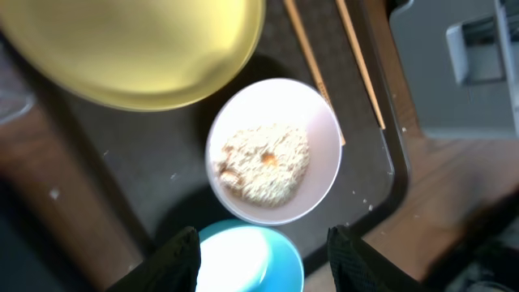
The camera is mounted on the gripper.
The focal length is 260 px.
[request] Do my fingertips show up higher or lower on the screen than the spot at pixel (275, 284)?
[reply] higher
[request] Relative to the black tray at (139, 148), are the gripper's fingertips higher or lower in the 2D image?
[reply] lower
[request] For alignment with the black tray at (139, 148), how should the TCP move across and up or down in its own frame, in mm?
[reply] left: 101 mm and down: 26 mm
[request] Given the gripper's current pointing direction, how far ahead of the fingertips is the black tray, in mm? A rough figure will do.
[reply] 125 mm
